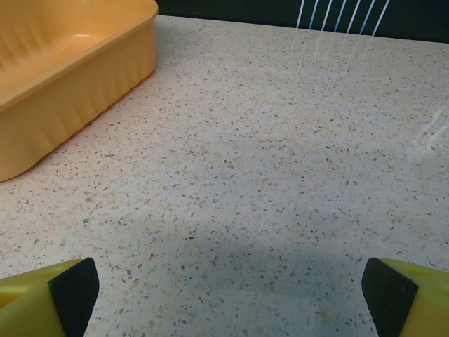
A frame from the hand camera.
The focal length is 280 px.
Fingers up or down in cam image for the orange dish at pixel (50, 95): Up.
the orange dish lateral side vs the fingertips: Left.
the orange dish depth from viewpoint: 19.5 cm.
